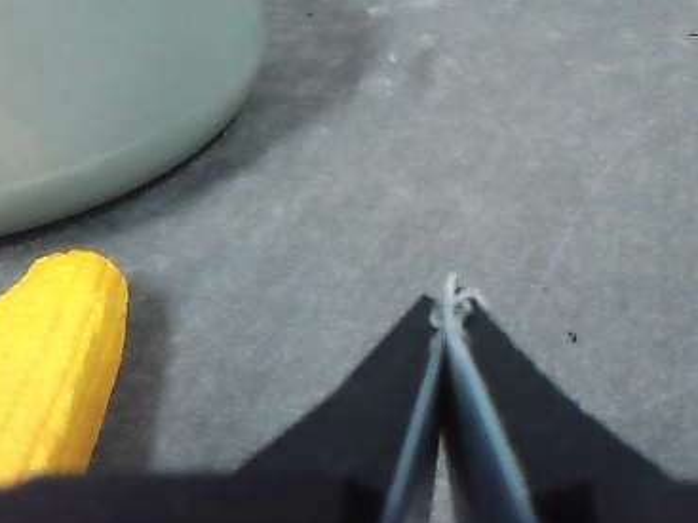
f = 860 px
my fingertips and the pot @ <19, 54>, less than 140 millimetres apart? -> no
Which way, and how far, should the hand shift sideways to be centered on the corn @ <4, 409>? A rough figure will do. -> left by 117 millimetres
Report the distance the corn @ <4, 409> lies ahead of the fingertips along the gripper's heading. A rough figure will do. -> 70 millimetres
